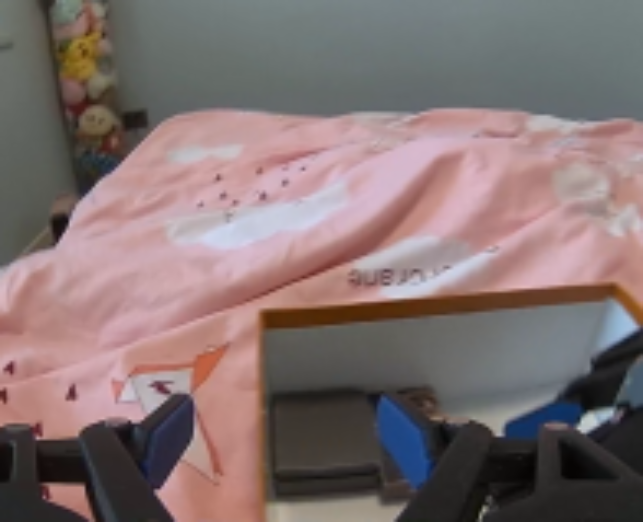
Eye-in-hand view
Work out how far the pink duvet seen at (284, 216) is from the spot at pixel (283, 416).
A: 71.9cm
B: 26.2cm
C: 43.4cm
B: 26.2cm
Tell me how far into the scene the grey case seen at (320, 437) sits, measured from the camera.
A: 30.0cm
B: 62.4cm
A: 30.0cm
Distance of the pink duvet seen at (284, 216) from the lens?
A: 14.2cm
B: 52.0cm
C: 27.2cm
B: 52.0cm
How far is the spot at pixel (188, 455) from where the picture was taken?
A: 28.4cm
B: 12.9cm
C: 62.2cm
A: 28.4cm
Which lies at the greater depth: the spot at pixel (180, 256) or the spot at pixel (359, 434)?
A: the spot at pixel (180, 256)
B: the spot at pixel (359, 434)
A: the spot at pixel (180, 256)
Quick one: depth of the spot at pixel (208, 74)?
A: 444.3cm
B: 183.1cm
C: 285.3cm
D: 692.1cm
B: 183.1cm
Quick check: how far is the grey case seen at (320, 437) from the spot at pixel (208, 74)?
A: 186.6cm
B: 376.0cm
A: 186.6cm
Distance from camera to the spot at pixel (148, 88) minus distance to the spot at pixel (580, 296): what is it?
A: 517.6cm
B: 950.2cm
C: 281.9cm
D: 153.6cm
D: 153.6cm
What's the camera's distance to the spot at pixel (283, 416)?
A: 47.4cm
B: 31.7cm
B: 31.7cm
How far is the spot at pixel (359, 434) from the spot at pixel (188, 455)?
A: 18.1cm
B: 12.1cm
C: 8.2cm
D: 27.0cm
B: 12.1cm
